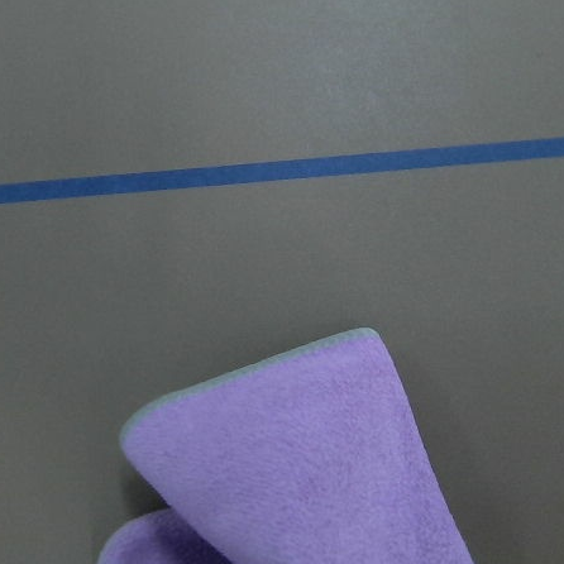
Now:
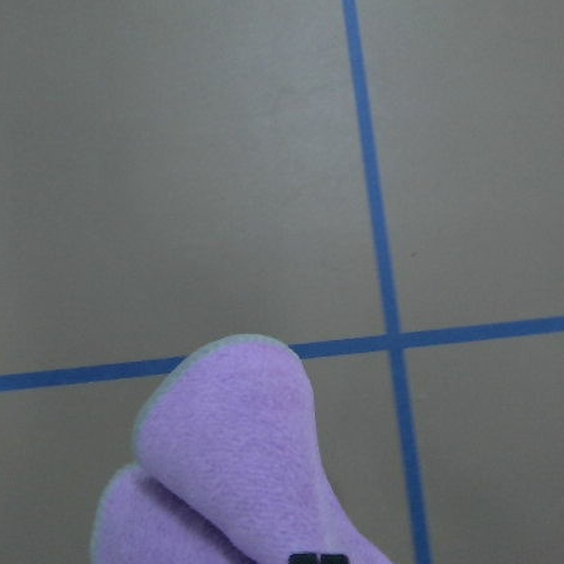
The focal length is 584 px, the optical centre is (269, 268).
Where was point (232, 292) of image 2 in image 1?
[409, 83]
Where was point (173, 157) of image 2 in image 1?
out of view
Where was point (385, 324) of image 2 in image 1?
out of view
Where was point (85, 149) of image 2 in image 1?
out of view
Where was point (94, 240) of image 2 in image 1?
[232, 23]
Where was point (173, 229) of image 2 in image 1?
[331, 10]
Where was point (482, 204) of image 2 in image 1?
out of view
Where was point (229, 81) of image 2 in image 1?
out of view
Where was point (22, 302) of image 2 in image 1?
[145, 95]
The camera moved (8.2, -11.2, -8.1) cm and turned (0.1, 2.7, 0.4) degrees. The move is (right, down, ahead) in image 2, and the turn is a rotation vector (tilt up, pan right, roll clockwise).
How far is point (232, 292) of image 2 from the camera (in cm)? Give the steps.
In image 1: (409, 83)
Lens distortion: small
Corrected for the turn = (409, 83) rotated by (-0.1, -2.7, -0.4) degrees = (379, 85)
Parallax in y = 85 - 292 = -207 px
Pixels from centre = 85 - 268 = -183 px
Depth = (focal length * move down - pixels from centre * move ahead) / parallax = (584 * (-11.2) - (-183) * (-8.1)) / (-207) = (-6540.8 - 1482.3) / (-207) = -8023.1 / (-207) = 38.8 cm
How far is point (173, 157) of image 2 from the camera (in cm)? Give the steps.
In image 1: out of view, so can't triangulate
Estimated depth ≈ 40.7 cm
